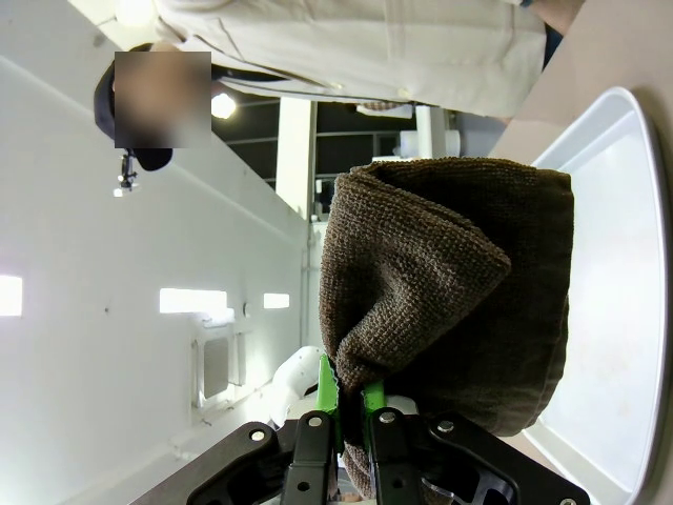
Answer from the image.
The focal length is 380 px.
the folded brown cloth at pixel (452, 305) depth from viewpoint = 0.10 meters
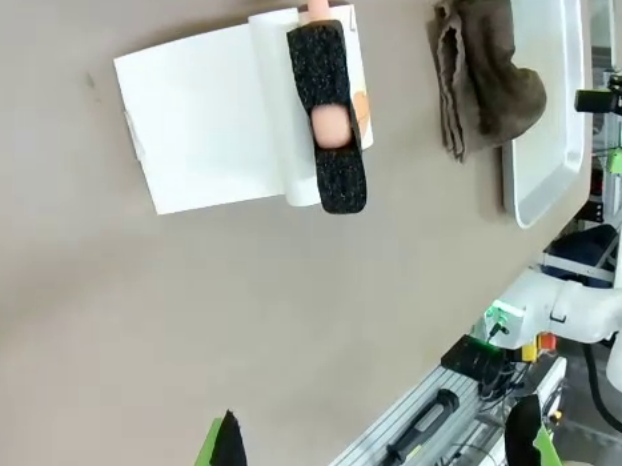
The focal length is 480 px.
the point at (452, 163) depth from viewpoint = 0.52 meters
